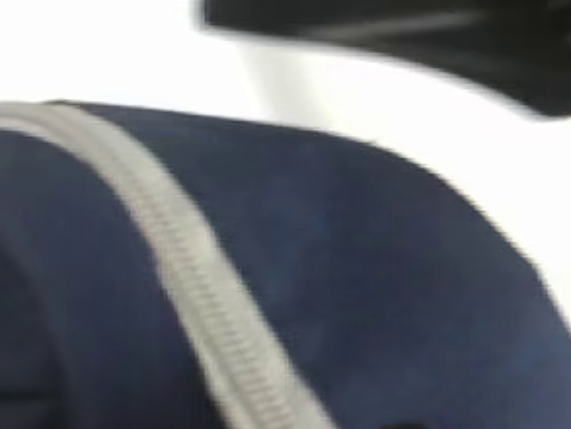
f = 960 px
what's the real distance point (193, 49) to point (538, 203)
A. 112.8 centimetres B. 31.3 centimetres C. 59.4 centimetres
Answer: B
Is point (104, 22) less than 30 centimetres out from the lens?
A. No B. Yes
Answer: A
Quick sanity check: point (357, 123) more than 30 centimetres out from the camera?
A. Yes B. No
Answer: A
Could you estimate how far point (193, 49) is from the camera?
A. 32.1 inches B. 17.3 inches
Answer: B
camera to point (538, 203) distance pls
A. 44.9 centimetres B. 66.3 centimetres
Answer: B
